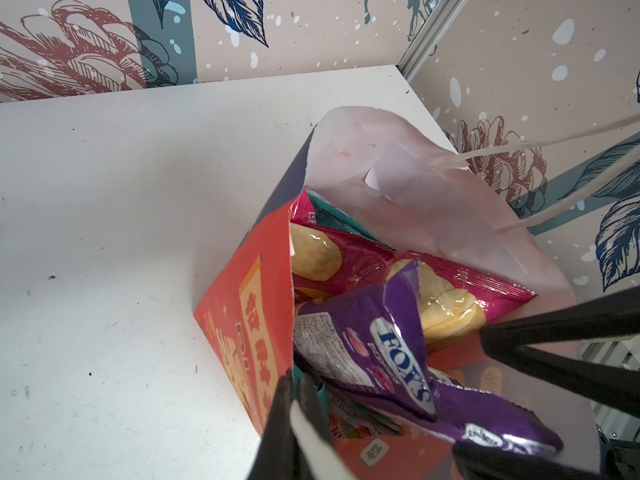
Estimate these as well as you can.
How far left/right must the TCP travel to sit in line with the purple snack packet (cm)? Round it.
4 cm to the right
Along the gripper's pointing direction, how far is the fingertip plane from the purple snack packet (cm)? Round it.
4 cm
